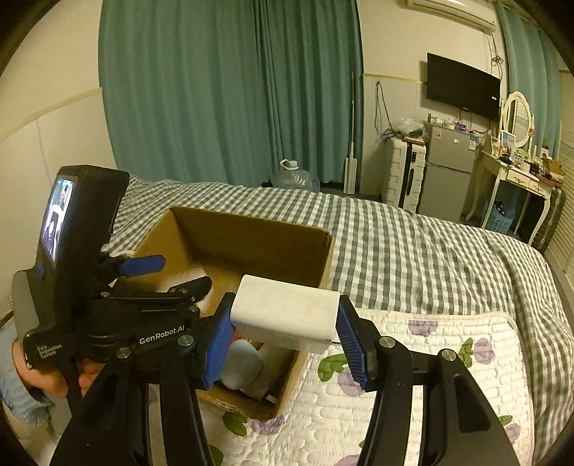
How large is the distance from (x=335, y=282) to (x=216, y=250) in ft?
0.60

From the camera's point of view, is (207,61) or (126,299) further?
(207,61)

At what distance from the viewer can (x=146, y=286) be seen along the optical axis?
0.25 meters

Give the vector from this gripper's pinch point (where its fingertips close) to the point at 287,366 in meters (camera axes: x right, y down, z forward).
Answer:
(0.000, 0.101, 0.087)

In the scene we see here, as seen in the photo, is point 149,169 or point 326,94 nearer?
point 149,169

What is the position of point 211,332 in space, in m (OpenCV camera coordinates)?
(-0.030, 0.037, 0.079)

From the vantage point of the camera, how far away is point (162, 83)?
0.86 metres

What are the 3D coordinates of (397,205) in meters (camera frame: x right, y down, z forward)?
(0.881, -0.281, 1.588)

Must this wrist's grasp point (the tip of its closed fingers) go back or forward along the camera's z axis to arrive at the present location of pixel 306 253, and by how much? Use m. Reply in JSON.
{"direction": "forward", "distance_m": 0.135}

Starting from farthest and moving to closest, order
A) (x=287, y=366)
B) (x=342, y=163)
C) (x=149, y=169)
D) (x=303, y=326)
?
1. (x=342, y=163)
2. (x=149, y=169)
3. (x=287, y=366)
4. (x=303, y=326)

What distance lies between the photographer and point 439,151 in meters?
1.23

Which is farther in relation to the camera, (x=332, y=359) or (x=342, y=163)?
(x=342, y=163)

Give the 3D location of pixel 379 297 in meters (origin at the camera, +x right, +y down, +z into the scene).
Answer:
(0.129, 0.079, 0.282)

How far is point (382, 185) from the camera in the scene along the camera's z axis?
1946 millimetres

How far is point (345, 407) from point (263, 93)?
233.0 centimetres

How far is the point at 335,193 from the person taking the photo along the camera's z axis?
2136 mm

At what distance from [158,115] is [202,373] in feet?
4.38

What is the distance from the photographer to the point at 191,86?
103.7 centimetres

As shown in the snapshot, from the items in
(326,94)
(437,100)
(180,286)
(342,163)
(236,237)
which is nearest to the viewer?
(180,286)

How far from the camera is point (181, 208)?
27.4cm

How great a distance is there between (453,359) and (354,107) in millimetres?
2130

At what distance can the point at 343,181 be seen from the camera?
2.15m

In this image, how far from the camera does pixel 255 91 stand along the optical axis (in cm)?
169.8

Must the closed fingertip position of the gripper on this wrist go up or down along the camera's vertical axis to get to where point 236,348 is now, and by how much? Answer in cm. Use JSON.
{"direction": "down", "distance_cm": 7.1}

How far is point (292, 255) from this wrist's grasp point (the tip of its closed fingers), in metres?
0.15

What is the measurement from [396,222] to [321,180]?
1.92 m
